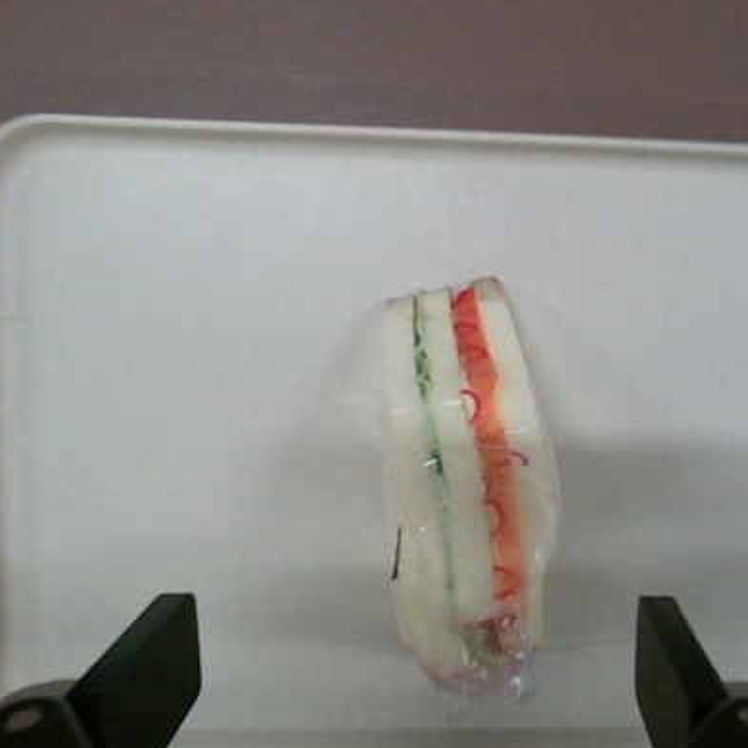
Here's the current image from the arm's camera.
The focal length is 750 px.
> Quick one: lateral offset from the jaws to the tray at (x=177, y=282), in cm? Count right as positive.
-10.6
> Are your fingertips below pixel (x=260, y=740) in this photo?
No
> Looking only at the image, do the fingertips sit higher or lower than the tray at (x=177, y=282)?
Lower
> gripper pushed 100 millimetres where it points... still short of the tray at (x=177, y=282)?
Yes
